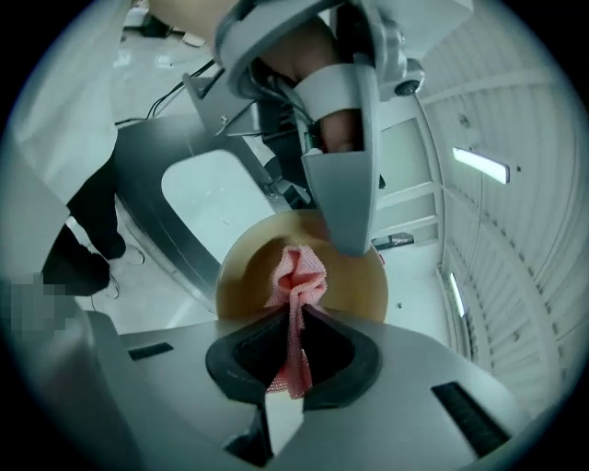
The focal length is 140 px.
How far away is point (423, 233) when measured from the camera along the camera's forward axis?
3201 millimetres

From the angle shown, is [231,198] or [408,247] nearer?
[231,198]

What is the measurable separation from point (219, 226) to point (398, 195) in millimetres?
3921

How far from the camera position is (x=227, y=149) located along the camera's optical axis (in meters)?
0.434

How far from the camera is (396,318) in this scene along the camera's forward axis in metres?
3.466

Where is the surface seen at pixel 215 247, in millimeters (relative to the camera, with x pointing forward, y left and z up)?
(370, 239, -35)

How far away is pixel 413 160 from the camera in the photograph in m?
2.343

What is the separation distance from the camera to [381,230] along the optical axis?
3698 millimetres

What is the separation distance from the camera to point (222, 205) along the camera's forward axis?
0.411m

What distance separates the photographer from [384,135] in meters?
2.300

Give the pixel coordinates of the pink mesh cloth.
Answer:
(297, 273)

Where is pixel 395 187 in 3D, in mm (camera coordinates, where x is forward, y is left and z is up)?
(2893, -2391, 1201)

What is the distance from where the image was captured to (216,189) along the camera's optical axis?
400 millimetres

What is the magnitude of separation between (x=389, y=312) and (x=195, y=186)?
5.476 meters

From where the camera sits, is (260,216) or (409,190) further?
(409,190)

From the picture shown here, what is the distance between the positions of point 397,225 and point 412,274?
7.237 ft

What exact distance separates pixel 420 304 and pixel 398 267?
1464 millimetres

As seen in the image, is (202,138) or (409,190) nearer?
(202,138)
